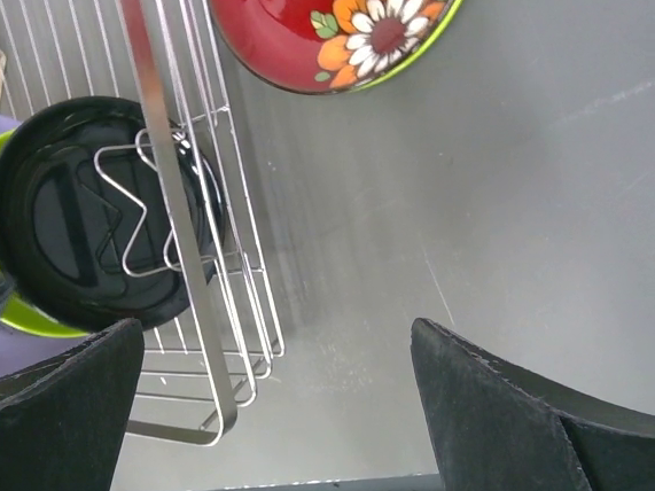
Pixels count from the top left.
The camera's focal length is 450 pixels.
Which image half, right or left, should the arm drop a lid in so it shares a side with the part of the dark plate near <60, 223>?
Left.
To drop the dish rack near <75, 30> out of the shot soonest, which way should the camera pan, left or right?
Right.
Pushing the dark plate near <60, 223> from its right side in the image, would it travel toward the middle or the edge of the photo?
The edge.
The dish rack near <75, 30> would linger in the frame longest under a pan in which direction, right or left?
Left.
